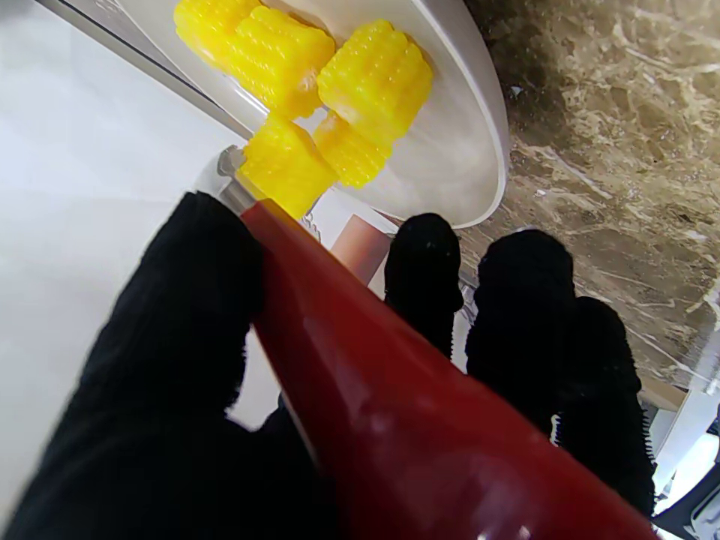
Prompt: How far does the spot at pixel (625,154) lie from the point of view of this shot?
Response: 17.6 centimetres, roughly.

Prompt: How much distance separates the camera from the spot at pixel (602,203)?
Response: 21.6 centimetres from the camera.

Prompt: Along the viewing direction, how far away is the white plate at (472,142)?
Response: Roughly 20.5 centimetres from the viewpoint.

Prompt: does the spot at pixel (68,157) sit further than 100 centimetres away from the lens
True or false?
Response: False.

Prompt: How far does the camera sit from the spot at pixel (568,178)?
Response: Approximately 21.4 centimetres.

